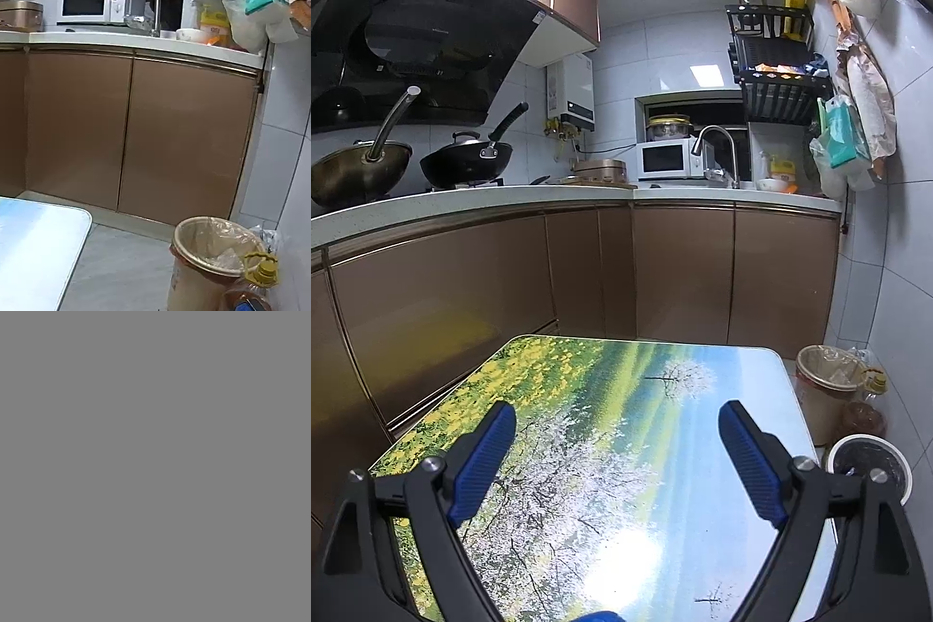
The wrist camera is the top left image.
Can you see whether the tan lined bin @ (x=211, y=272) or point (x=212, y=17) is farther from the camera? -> Point (x=212, y=17)
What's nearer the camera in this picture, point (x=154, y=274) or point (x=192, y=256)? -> Point (x=192, y=256)
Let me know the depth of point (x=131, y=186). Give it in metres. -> 1.248 m
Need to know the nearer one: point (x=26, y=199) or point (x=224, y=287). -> Point (x=224, y=287)
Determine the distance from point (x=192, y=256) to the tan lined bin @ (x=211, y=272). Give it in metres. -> 0.064 m
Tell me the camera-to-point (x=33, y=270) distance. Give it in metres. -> 0.359 m
